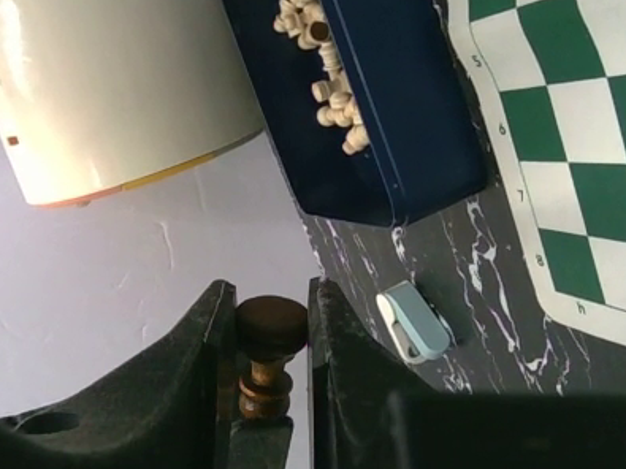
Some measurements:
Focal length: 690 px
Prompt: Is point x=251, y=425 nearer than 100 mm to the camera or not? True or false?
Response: False.

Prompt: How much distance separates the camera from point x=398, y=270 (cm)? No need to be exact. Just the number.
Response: 57

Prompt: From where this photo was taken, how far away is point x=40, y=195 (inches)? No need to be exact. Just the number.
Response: 22

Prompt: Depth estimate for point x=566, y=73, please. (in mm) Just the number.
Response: 291

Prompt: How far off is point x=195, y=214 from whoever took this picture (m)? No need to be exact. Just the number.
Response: 0.79

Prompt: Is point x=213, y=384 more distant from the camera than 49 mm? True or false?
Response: True.

